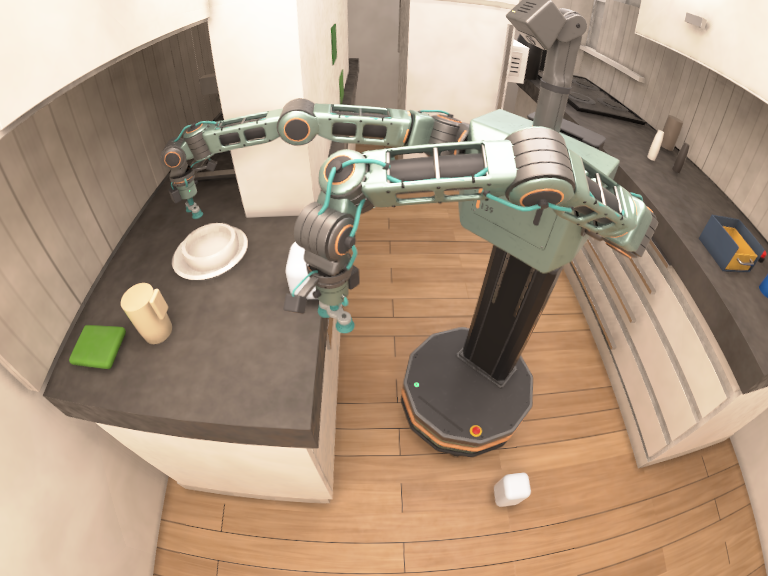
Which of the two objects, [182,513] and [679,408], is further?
[182,513]

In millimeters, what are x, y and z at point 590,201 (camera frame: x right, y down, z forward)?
(295, -124, 482)

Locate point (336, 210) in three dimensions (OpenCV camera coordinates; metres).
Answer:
(-0.063, -0.103, 0.497)

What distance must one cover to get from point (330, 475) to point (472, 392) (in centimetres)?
65.1

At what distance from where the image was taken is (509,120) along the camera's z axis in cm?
79.5

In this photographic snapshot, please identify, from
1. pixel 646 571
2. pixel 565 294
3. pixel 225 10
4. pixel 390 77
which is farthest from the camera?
pixel 390 77

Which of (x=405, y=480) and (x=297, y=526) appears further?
(x=405, y=480)

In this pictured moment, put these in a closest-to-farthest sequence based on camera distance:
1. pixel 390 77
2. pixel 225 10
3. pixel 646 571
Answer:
pixel 225 10 → pixel 646 571 → pixel 390 77

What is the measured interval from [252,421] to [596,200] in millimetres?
749

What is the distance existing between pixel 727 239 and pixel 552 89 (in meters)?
1.11

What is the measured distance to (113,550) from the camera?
89.0 centimetres

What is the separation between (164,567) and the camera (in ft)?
3.64

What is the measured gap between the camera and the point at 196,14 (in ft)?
2.16

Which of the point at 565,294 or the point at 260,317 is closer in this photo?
the point at 260,317

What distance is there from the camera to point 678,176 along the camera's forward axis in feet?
5.29

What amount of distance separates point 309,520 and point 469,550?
65.9cm

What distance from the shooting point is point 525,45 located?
2353 millimetres

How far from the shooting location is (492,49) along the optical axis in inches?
84.18

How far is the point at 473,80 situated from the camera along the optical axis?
231.2cm

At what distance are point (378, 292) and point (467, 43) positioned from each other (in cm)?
173.9

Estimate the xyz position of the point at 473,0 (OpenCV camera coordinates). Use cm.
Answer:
(56.5, -181.4, 188.6)

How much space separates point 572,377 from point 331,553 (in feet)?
4.75

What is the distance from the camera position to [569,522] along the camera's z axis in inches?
51.00
